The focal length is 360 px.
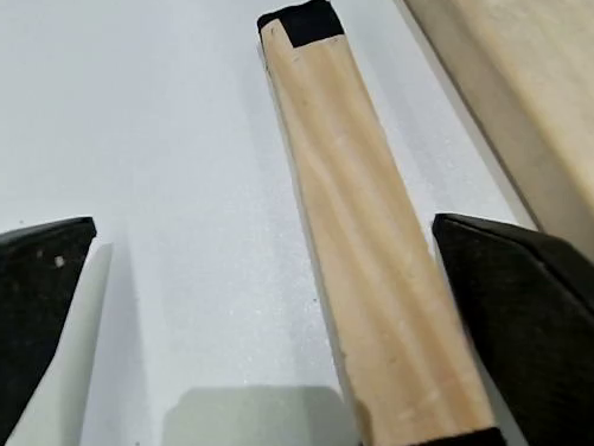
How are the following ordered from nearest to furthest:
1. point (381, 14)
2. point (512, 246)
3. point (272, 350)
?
point (512, 246)
point (272, 350)
point (381, 14)

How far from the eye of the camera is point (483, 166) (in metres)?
0.111

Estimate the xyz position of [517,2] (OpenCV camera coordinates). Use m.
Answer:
(0.066, -0.065, 0.107)

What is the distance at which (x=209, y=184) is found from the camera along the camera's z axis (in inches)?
4.55

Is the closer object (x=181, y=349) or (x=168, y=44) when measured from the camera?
(x=181, y=349)

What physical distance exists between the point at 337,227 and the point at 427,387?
4.0 cm

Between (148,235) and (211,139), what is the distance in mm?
38

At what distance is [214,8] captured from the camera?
0.144 metres

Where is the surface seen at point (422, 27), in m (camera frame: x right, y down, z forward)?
(0.046, -0.072, 0.132)

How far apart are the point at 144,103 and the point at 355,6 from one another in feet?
0.291

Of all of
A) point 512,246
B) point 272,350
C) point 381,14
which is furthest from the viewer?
point 381,14

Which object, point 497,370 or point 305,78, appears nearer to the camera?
point 497,370

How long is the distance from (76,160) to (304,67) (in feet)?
0.277

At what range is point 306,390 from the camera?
0.301 feet

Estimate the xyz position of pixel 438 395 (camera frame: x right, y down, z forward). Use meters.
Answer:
(0.029, 0.035, 0.075)

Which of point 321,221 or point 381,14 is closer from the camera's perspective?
point 321,221

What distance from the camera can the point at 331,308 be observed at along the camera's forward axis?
8.4cm

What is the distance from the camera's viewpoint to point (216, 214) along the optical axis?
11.2cm

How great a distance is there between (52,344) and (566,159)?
0.127m

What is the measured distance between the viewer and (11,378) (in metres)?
0.067

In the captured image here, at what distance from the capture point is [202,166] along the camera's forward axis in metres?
0.118

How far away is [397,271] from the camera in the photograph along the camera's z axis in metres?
0.086

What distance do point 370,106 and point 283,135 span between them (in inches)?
1.22
